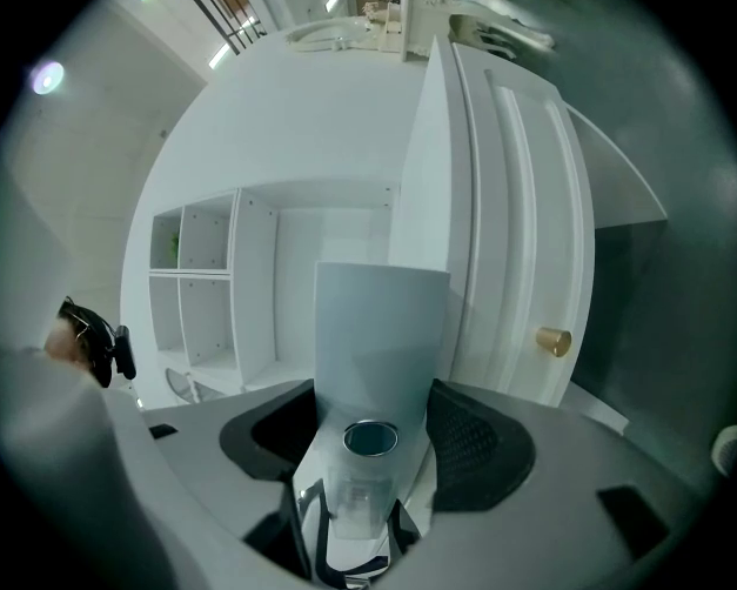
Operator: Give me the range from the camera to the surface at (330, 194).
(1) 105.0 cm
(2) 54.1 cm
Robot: (2) 54.1 cm
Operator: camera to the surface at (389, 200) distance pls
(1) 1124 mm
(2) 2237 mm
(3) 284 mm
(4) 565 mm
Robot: (4) 565 mm
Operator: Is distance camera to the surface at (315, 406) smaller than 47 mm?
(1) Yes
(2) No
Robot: (2) No
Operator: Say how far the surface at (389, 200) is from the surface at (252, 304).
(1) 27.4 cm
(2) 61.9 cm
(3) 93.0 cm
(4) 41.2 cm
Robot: (2) 61.9 cm
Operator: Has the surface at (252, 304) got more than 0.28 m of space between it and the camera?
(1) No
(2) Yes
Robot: (2) Yes
